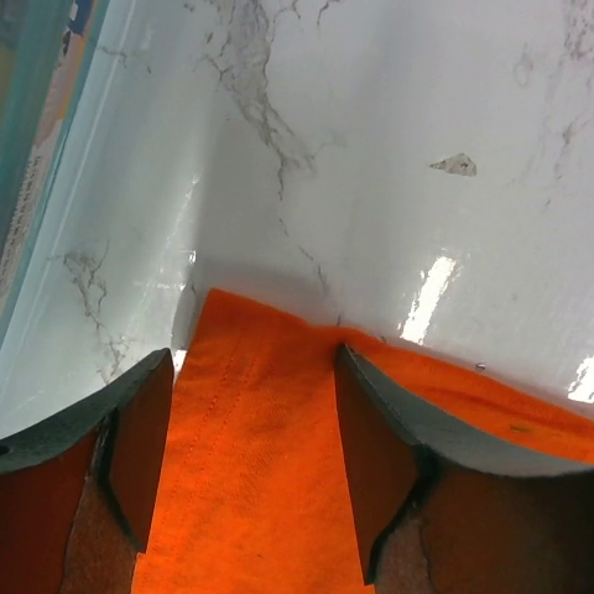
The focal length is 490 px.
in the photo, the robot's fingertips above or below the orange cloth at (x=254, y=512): Above.
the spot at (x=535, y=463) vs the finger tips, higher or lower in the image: Lower.
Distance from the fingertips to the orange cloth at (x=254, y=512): 7 centimeters.
